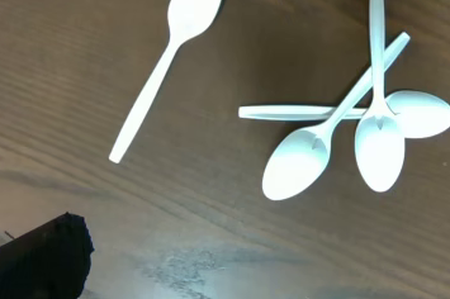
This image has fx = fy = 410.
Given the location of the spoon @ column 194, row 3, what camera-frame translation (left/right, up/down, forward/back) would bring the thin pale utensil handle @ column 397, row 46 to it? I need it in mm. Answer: left by 161, up by 33, back by 7
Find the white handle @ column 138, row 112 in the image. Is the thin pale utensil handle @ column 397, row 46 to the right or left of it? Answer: right
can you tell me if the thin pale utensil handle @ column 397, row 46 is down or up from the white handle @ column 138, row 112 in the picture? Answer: up
